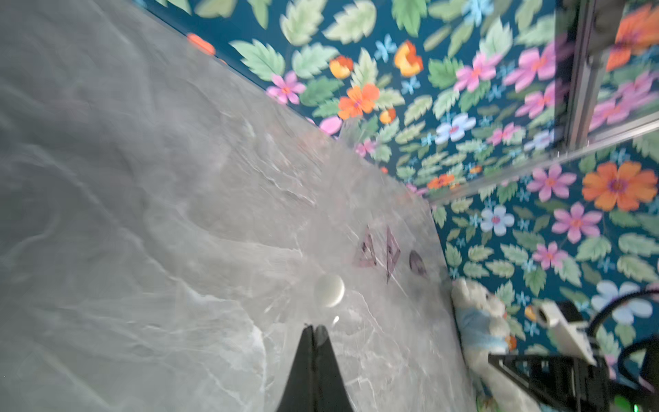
How much further from the camera does the surface at <471, 205> appear to be than the surface at <586, 392>, in inches? 20.4 inches.
I need to know which is nearer the camera, the surface at <214, 284> or the surface at <54, 248>. The surface at <54, 248>.
Which one is more in the foreground, the surface at <74, 236> or the surface at <84, 105>? The surface at <74, 236>.
What's the camera depth reading for the surface at <46, 53>, in inches? 7.1 inches.
Say how far the surface at <74, 236> is from the surface at <54, 248>. Use inches. 0.5 inches.
